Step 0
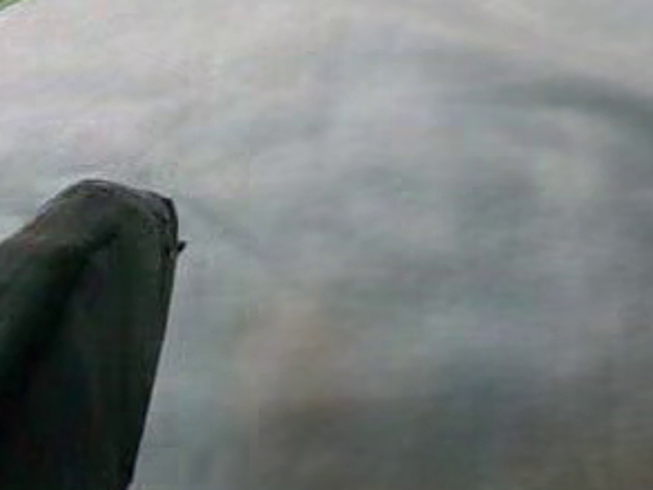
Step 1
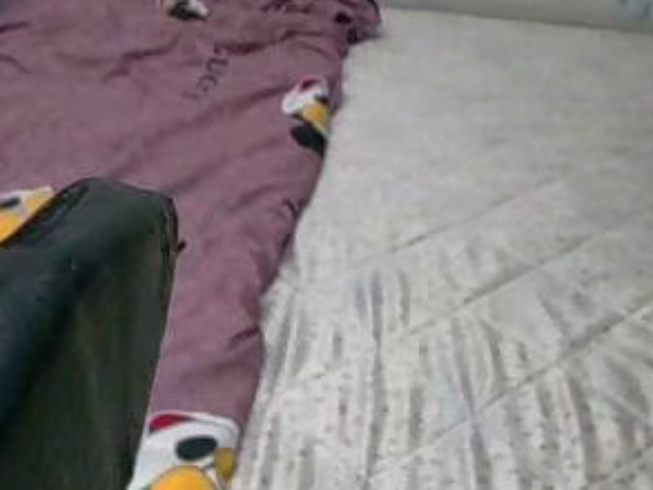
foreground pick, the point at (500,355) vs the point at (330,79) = point at (500,355)
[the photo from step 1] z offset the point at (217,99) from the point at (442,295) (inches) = 8.2
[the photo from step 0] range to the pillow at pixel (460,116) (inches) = 6.2
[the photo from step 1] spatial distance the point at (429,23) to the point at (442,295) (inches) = 24.7
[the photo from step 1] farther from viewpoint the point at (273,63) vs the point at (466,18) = point at (466,18)
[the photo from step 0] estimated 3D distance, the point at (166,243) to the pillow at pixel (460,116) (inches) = 2.7
